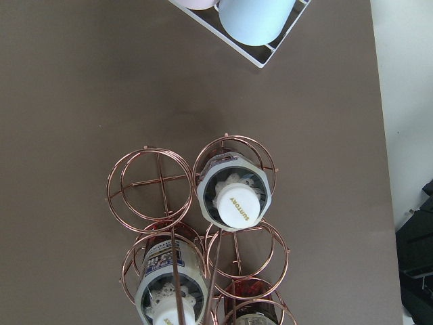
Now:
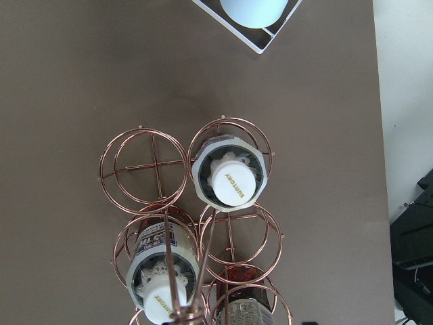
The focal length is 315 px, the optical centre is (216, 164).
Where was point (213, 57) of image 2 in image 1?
[215, 72]
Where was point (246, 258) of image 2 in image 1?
[253, 270]
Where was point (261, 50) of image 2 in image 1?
[262, 64]
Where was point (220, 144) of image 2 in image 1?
[225, 166]
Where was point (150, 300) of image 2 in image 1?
[159, 322]
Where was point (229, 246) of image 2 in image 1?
[235, 258]
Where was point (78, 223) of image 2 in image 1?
[86, 239]
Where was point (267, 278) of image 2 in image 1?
[274, 291]
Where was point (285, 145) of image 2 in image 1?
[288, 156]
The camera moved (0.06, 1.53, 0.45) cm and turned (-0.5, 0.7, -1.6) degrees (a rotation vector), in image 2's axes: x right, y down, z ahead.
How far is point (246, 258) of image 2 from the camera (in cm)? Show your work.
In image 1: (253, 270)
Lens distortion: small
With the camera's turn undone = (253, 270) rotated by (0.5, -0.7, 1.6) degrees = (246, 268)
Shift in y = 268 − 258 = 10 px
Pixels from centre = 268 − 164 = 104 px
Depth = (focal length × move down − pixels from centre × move ahead) / shift = (315 × 1.53 − 104 × 0.45) / 10 = (481.95 − 46.8) / 10 = 435.15 / 10 = 43.5 cm
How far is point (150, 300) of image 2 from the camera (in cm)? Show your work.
In image 1: (159, 322)
Lens distortion: small
With the camera's turn undone = (159, 322) rotated by (0.5, -0.7, 1.6) degrees = (151, 317)
Shift in y = 317 − 300 = 17 px
Pixels from centre = 317 − 164 = 153 px
Depth = (focal length × move down − pixels from centre × move ahead) / shift = (315 × 1.53 − 153 × 0.45) / 17 = (481.95 − 68.85) / 17 = 413.1 / 17 = 24.3 cm
